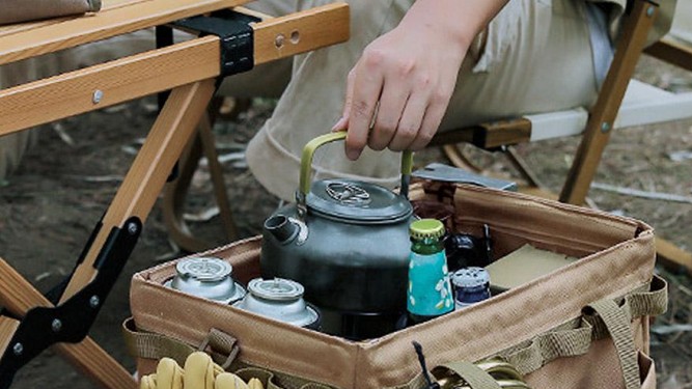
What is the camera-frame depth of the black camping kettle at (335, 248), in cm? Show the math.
Opposite edges: (335, 132), (337, 336)
True size across the line of sight ≈ 17.8 cm
Size in pixels = sqrt((337 - 335)^2 + (336 - 132)^2) = 204 px
Focal length ≈ 3360 px
Distance = focal length * true size / size in pixels = 3360 * 17.8 / 204 = 293.2 cm
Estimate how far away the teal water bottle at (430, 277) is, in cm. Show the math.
Opposite edges: (419, 219), (432, 319)
True size across the line of sight ≈ 8.7 cm
Size in pixels = sqrt((432 - 419)^2 + (319 - 219)^2) = 101 px
Distance = focal length * true size / size in pixels = 3360 * 8.7 / 101 = 289.4 cm
